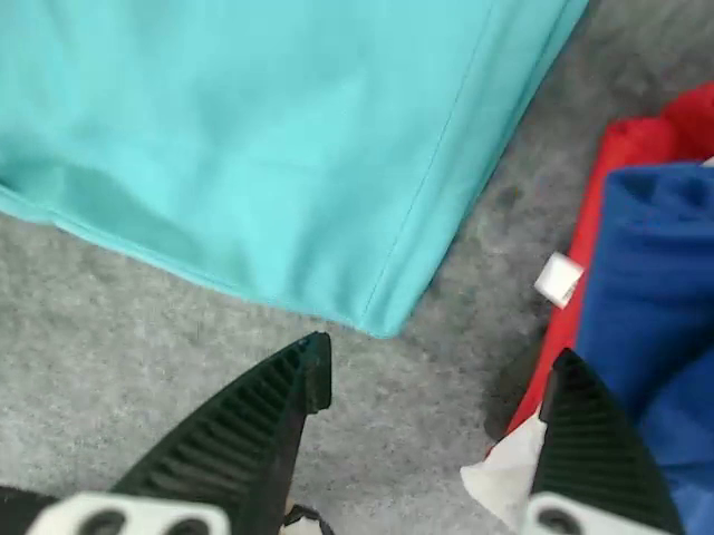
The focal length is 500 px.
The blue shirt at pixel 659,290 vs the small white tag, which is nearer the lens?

the blue shirt

